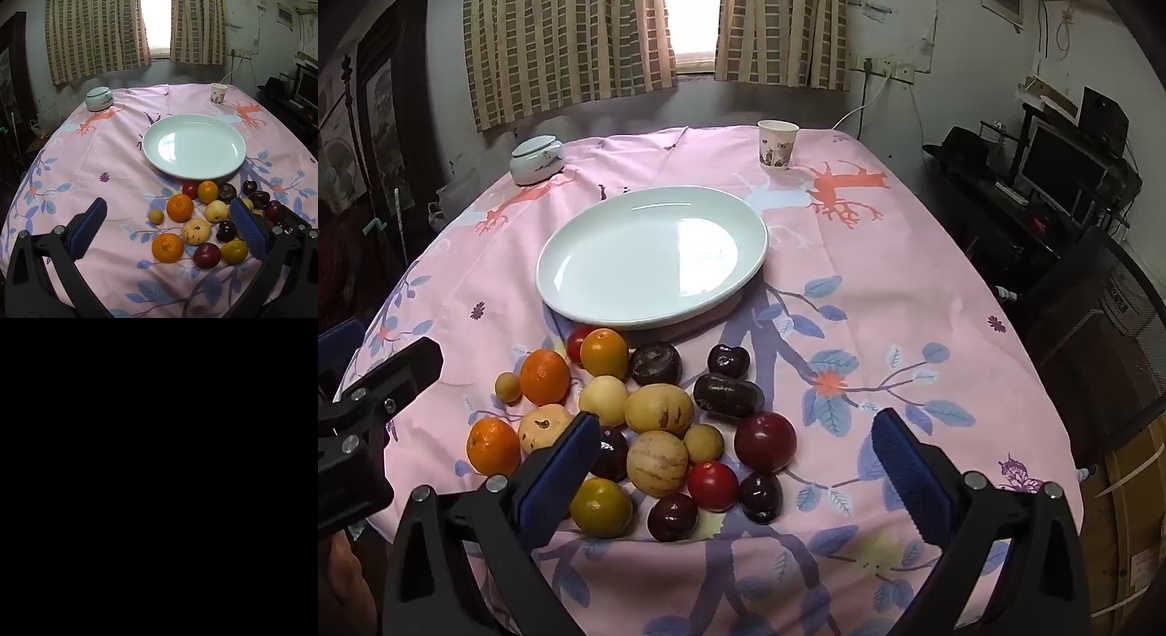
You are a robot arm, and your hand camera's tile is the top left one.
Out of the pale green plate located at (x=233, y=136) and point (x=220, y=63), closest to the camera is the pale green plate located at (x=233, y=136).
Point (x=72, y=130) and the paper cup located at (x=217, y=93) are fifty-nine centimetres apart.
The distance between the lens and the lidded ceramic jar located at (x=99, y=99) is fifty-eight centimetres.
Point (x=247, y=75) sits one hundred eight centimetres from the camera.
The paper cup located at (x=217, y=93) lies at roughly fifty-three centimetres from the camera.
